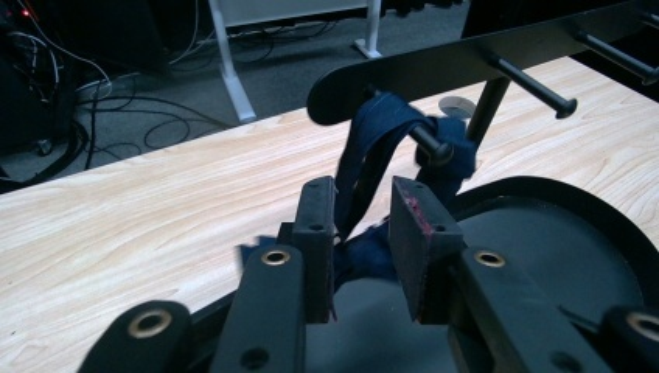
Is the camera closer to the dark blue cloth strap at (373, 132) than to point (550, 157)?
Answer: yes
What distance is there between point (432, 171) and the dark blue cloth strap at (373, 132)?
Answer: 1.0 inches
Measure the straight-line distance from point (622, 135) to point (89, 187).
Answer: 23.7 inches
what depth is point (622, 135) at
Answer: 15.8 inches
From where the camera stands, is point (611, 261) or point (392, 16) closer?
Answer: point (611, 261)
quick check: point (432, 171) or point (89, 187) closer to cam?
Answer: point (432, 171)
How far does point (549, 92) lie from the point of view of this shot?
Answer: 5.2 inches
